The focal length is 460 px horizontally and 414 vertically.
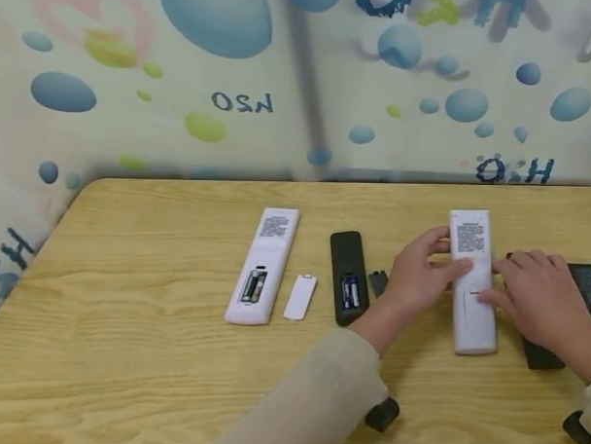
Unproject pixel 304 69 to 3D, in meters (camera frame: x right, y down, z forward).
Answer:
(0.007, -0.206, 0.564)

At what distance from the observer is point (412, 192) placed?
688 millimetres

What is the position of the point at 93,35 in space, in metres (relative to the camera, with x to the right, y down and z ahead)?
(-0.227, -0.240, 0.591)

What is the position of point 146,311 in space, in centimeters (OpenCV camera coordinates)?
(-16.5, 11.2, 62.3)

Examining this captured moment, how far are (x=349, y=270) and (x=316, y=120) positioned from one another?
22.8 cm

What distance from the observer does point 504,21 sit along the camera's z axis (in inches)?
18.46

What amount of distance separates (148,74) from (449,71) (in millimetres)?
375

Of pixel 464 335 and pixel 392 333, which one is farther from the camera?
pixel 464 335

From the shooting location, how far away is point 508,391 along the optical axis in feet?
1.60

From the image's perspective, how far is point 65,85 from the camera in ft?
2.16

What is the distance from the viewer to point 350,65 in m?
0.57

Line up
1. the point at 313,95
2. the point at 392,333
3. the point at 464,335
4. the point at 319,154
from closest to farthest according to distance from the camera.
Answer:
the point at 392,333 → the point at 464,335 → the point at 313,95 → the point at 319,154

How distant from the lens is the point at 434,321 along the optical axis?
1.841ft

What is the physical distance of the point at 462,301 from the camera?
1.689ft

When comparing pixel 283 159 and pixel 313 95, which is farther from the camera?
pixel 283 159

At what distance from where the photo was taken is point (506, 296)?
478mm

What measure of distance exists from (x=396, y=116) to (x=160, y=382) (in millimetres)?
440

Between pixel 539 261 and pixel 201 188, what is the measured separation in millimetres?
495

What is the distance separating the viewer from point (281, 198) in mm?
710

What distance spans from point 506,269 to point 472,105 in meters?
0.25

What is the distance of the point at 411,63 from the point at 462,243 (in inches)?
10.10

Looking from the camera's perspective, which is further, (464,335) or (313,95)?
(313,95)

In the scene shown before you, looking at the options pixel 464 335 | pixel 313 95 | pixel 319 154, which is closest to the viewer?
pixel 464 335
